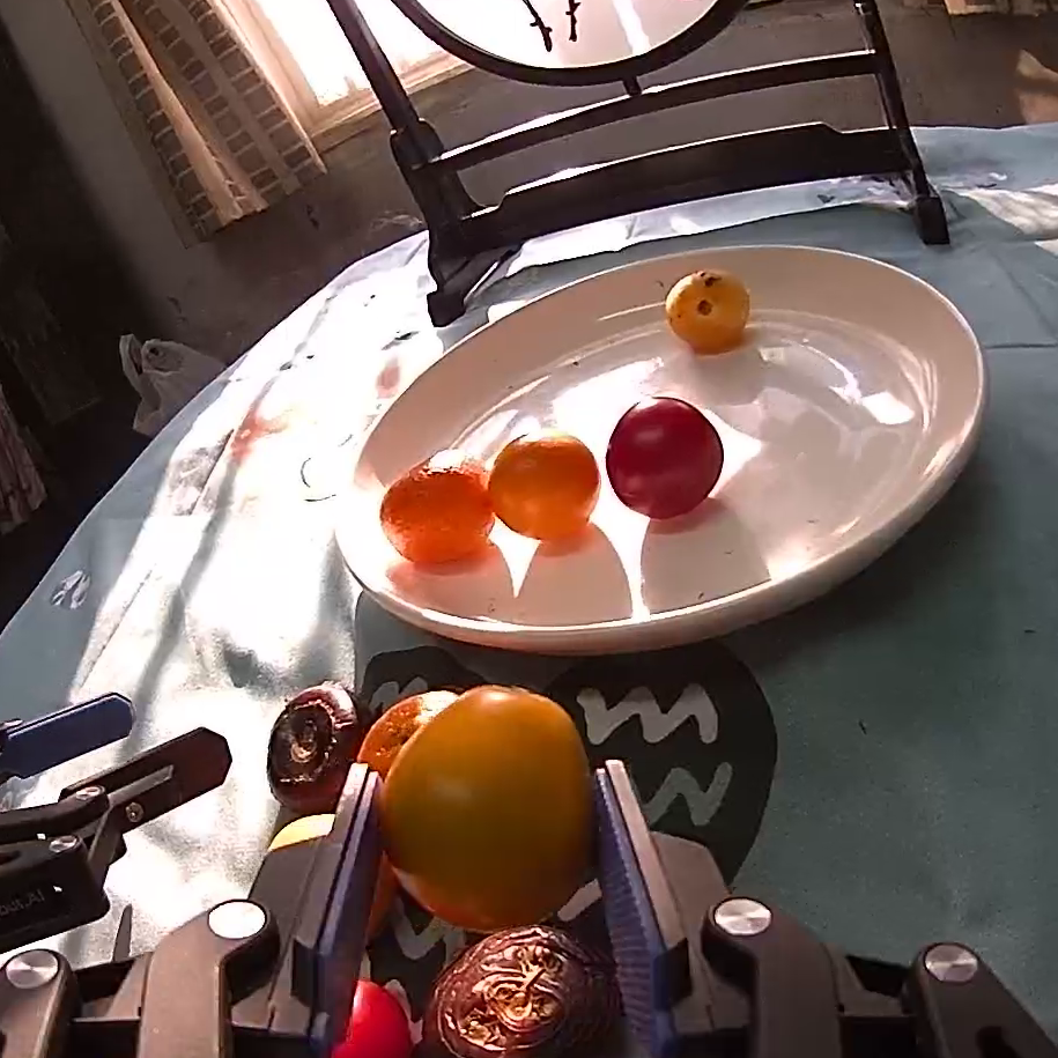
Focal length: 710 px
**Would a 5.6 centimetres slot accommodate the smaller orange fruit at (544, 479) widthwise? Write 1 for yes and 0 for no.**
1

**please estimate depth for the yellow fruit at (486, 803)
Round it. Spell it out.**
ten centimetres

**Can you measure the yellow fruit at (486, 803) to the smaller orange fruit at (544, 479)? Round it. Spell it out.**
fifteen centimetres

